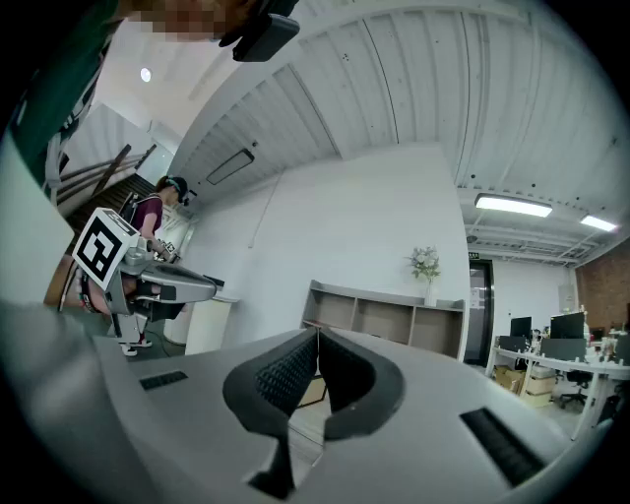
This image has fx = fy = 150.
**Question:** Is the shelf @ [385, 316] out past 2 metres from the camera? Yes or no?
**Answer:** No.

**Question:** Depth comparison between the point at [324, 161] and the point at [404, 248]: which is farther?
**Answer:** The point at [324, 161].

**Question:** distance camera the point at [389, 119]
**Answer:** Approximately 1.20 metres.

**Question:** From the camera's viewpoint, is the point at [247, 303] closer in than the point at [210, 216]? Yes or no?
**Answer:** Yes.

**Question:** Give me the range from the camera to the point at [307, 153].
**Answer:** Approximately 1.90 metres.

